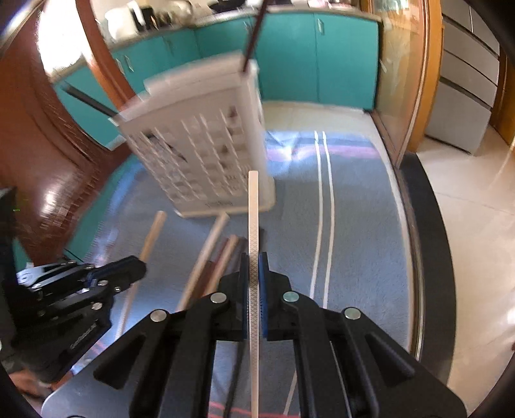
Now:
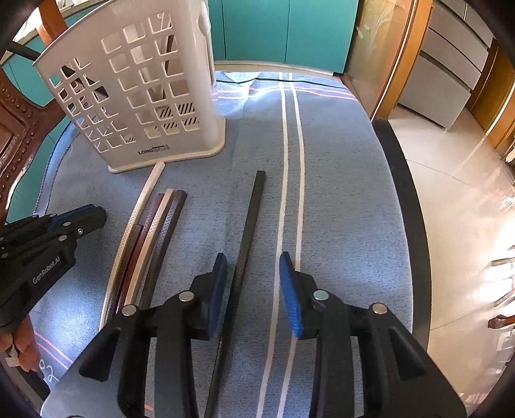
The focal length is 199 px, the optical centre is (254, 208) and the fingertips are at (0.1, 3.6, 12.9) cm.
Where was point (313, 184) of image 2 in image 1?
[340, 234]
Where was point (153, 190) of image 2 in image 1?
[219, 236]
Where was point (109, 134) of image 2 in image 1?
[182, 188]
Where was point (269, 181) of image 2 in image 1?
[308, 232]
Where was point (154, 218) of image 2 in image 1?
[221, 256]
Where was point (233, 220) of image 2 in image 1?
[281, 261]
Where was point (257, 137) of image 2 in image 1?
[299, 195]
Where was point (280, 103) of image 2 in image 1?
[316, 164]
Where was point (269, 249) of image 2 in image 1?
[306, 282]
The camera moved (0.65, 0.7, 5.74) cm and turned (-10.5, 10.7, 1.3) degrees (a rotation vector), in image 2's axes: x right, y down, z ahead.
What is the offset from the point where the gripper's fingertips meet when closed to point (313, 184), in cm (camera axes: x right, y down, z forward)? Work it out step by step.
In image 1: (340, 234)
Lens distortion: too large to triangulate
Depth: about 14.6 cm
Right of the camera = (x - centre x) * depth / focal length = (313 - 254) * 14.6 / 199 = 4.3 cm
Down from the camera = (y - centre y) * depth / focal length = (184 - 208) * 14.6 / 199 = -1.8 cm
From the fingertips = (right, down, depth) - fingertips = (4.3, -1.8, 14.6) - (0.1, 3.6, 12.9) = (4.2, -5.4, 1.7) cm
Between the fingers? no
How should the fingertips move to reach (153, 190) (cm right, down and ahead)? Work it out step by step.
In image 1: (219, 236)
Lens distortion: too large to triangulate
Depth: about 15.5 cm
Right of the camera: about -8.8 cm
Down from the camera: about -1.6 cm
From the fingertips = (right, down, depth) - fingertips = (-8.8, -1.6, 15.5) - (0.1, 3.6, 12.9) = (-8.9, -5.2, 2.6) cm
Between the fingers? no
